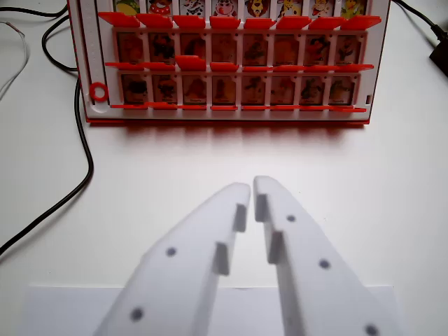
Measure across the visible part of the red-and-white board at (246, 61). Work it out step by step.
True span ≈ 30.6 cm
Opposite edges: (76, 61), (380, 61)
Span in pixels = 380 - 76 = 304 px
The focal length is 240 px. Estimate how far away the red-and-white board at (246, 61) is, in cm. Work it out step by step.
Distance = focal length * true span / span in pixels = 240 * 30.6 / 304 = 24.2 cm
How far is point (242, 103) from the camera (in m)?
0.266
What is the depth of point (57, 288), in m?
0.190
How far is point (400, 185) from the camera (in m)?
0.241
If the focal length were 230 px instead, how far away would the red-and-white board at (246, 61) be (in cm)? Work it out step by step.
Distance = focal length * true span / span in pixels = 230 * 30.6 / 304 = 23.2 cm
